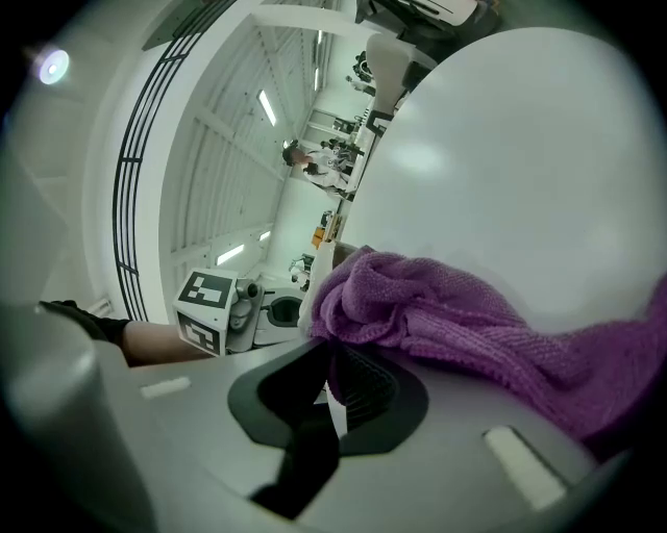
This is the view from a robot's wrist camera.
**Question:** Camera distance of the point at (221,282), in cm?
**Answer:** around 16.3 centimetres

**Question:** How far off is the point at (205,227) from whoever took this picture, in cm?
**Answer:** around 243.5 centimetres

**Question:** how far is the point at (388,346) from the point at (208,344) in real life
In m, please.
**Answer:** around 0.176 metres

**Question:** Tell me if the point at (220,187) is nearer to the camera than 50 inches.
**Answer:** no

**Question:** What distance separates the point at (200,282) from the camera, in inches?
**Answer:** around 5.8 inches

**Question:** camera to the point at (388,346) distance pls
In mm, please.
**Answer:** around 88 millimetres

